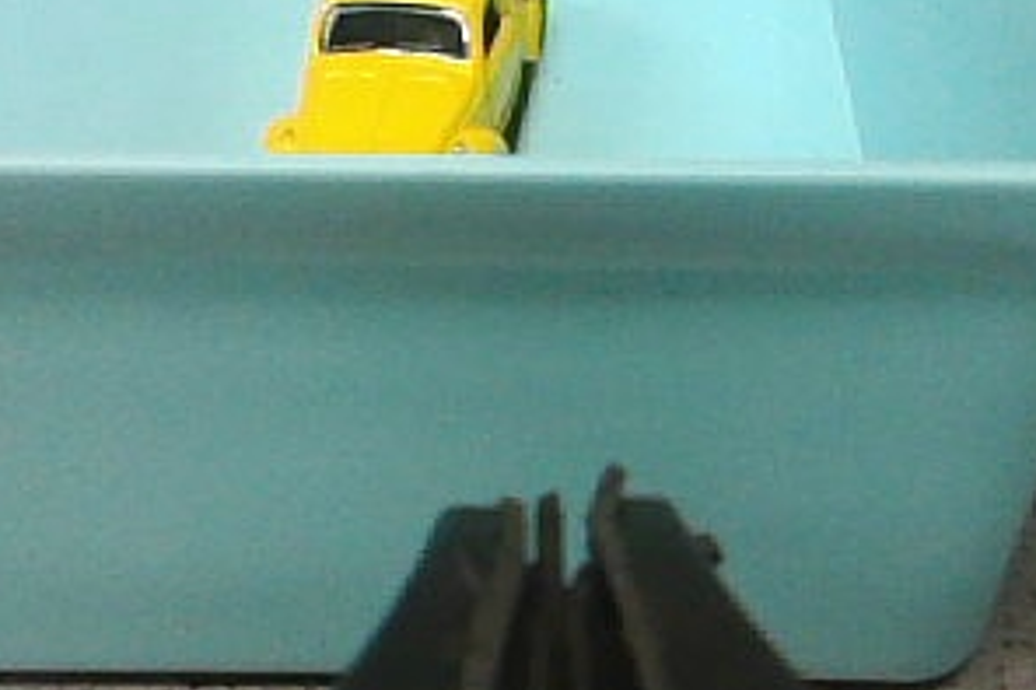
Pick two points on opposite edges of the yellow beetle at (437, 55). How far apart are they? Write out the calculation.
Real span ~ 4.6 cm
Edge pixels: (321, 13), (522, 86)
Apparent span = sqrt((522 - 321)**2 + (86 - 13)**2) = 214 px
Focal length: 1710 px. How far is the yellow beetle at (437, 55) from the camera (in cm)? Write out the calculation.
Depth = focal length * real span / apparent span = 1710 * 4.6 / 214 = 36.8 cm
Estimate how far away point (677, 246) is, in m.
0.194
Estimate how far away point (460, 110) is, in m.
0.330
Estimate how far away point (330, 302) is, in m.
0.202
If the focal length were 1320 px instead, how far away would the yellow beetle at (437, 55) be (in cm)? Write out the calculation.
Depth = focal length * real span / apparent span = 1320 * 4.6 / 214 = 28.4 cm
